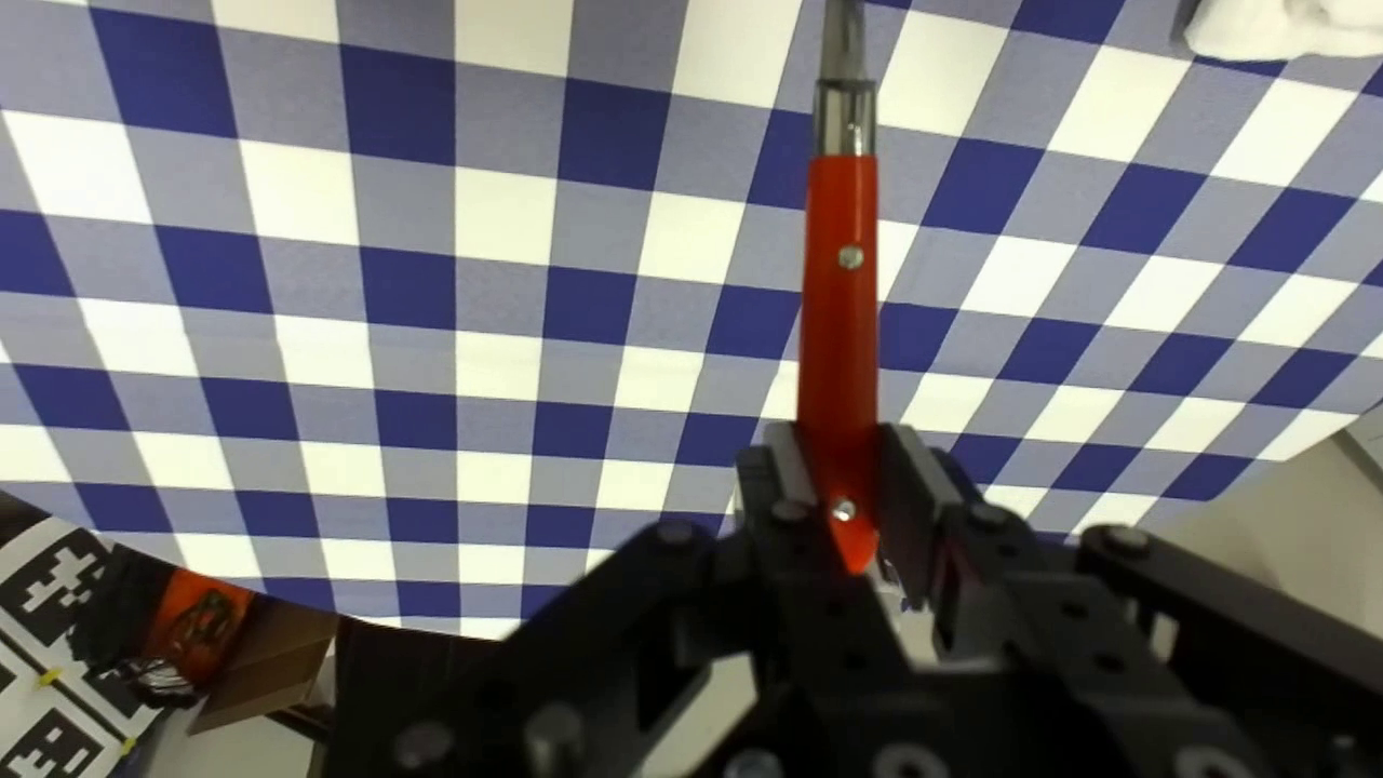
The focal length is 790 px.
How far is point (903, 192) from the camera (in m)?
0.34
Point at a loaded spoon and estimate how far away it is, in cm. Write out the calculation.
Pixel: (837, 286)
Edges: (803, 286), (877, 286)
Span in pixels = 877 - 803 = 74 px
True span ≈ 1.5 cm
Distance = focal length · true span / span in pixels = 790 · 1.5 / 74 = 16.0 cm
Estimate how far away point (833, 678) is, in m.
0.09
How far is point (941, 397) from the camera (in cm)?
43.5
